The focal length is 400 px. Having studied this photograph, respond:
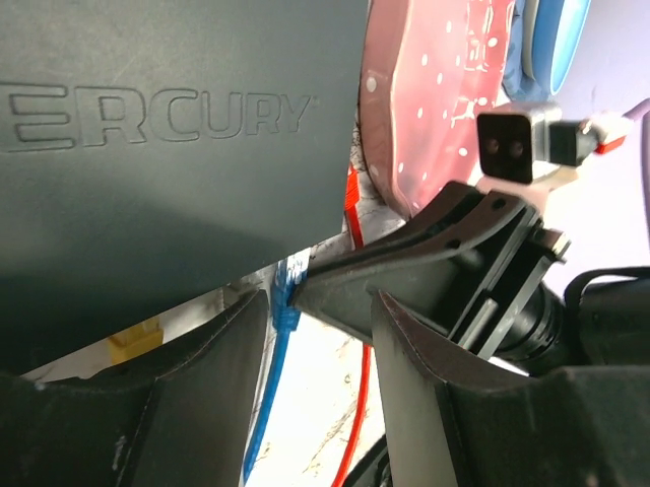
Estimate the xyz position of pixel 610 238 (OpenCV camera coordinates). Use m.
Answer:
(0.453, -0.015, 0.629)

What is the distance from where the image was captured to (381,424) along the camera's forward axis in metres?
0.405

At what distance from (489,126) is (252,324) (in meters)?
0.181

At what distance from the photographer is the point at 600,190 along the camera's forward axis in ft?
2.065

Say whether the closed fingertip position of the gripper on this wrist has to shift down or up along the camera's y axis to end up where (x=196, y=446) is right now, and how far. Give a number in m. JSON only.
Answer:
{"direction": "down", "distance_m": 0.024}

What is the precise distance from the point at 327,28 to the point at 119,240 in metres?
0.089

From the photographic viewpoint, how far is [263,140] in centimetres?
11.6

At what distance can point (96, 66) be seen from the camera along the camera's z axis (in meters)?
0.074

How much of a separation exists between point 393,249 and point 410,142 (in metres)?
0.077

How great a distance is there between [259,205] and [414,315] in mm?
111

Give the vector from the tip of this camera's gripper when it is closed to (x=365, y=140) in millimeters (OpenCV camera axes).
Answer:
(26, -75, 58)

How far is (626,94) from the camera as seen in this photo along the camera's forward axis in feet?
1.961

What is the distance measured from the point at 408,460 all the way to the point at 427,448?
0.015m

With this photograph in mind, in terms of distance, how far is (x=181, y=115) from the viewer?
92 mm

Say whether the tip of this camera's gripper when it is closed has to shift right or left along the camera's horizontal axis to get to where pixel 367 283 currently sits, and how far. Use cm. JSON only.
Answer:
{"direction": "right", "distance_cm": 2.5}

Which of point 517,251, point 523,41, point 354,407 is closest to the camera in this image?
point 517,251

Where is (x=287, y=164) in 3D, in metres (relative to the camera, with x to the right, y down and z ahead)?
(-0.013, -0.027, 0.129)

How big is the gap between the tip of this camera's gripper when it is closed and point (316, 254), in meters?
0.060

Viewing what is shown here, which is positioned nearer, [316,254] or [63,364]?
[63,364]

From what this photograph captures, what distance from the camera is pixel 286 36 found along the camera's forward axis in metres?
0.111

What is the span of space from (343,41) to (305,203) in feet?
0.184

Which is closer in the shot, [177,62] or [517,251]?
[177,62]

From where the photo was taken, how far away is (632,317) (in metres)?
0.209

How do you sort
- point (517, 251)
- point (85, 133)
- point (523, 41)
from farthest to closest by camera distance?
point (523, 41) > point (517, 251) > point (85, 133)

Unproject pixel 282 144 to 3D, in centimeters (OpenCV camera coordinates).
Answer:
(-1.4, -3.2, 12.4)

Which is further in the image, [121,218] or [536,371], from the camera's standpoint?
[536,371]

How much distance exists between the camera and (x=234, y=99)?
103mm
